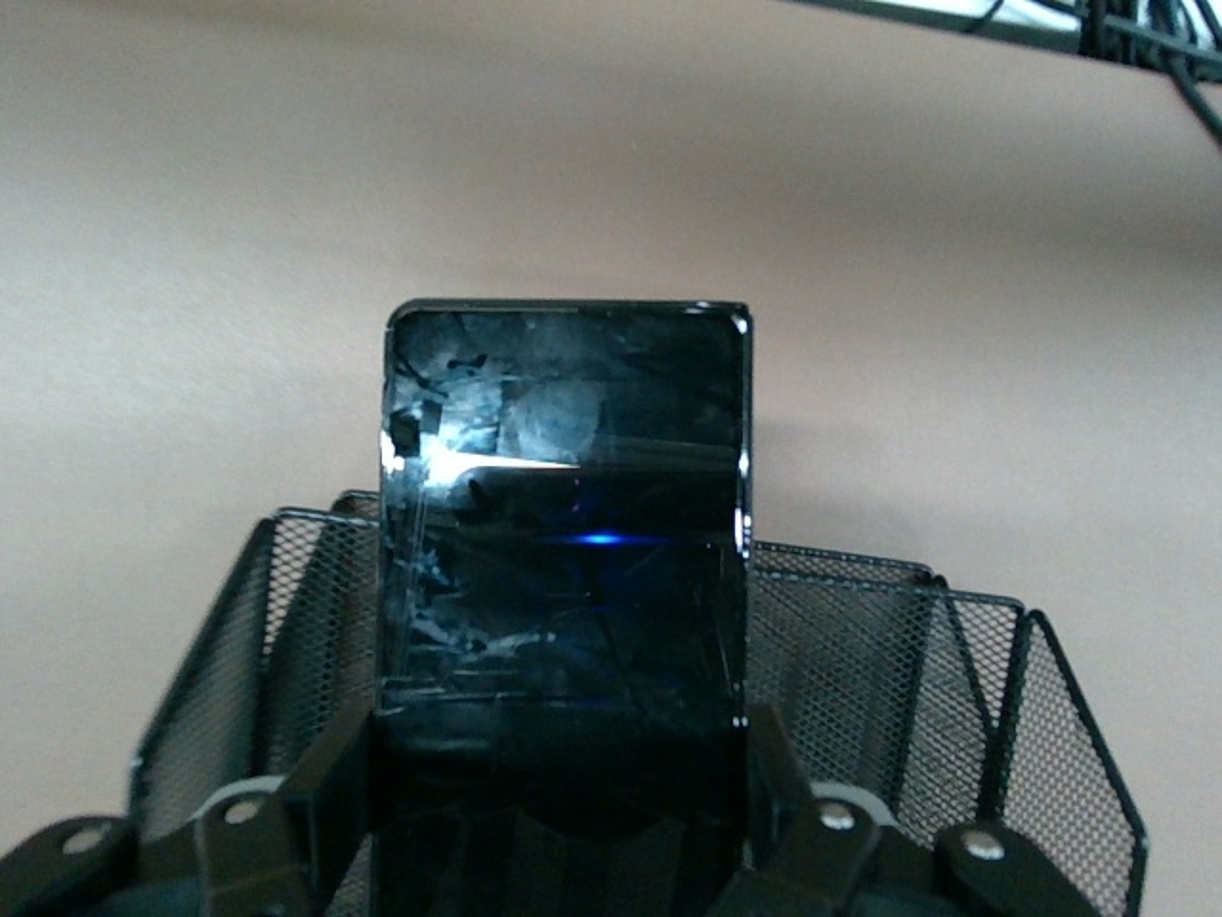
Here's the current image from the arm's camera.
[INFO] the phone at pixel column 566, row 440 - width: 7.2 centimeters
